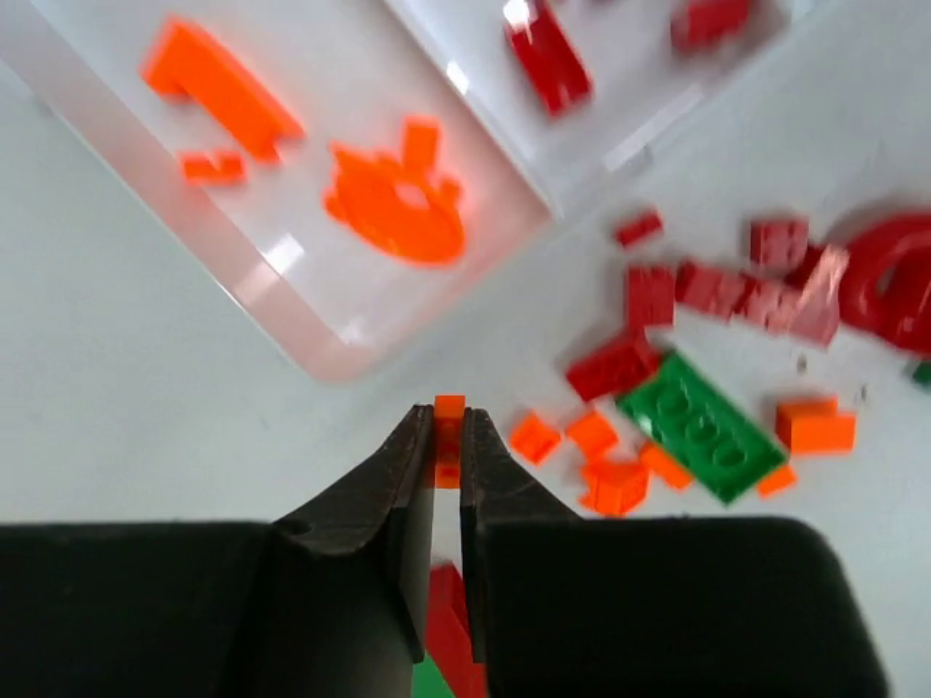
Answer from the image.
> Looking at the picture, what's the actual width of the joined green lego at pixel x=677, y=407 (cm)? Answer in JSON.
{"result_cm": 3.0}
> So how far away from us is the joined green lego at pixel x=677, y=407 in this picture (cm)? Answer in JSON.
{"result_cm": 22.1}
